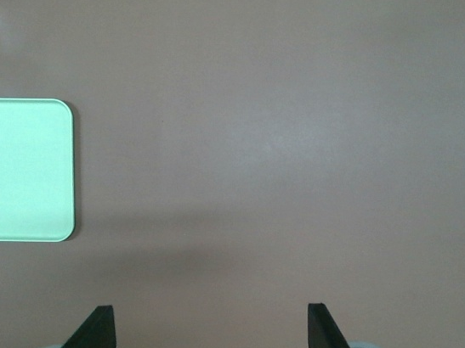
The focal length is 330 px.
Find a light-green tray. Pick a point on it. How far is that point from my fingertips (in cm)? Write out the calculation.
Where the fingertips would meet: at (211, 309), depth ≈ 16.4 cm
Light-green tray: at (16, 171), depth ≈ 61.0 cm
Ahead = object depth - fingertip depth = 61.0 - 16.4 = 44.6 cm
Right of the fingertips ≈ -39.5 cm
Down from the fingertips ≈ -9.5 cm
Total distance = √(ahead² + right² + down²) = √(44.6² + (-39.5)² + (-9.5)²) = 60.3 cm
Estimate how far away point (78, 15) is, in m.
0.598
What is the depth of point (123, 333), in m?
0.631
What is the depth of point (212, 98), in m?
0.607
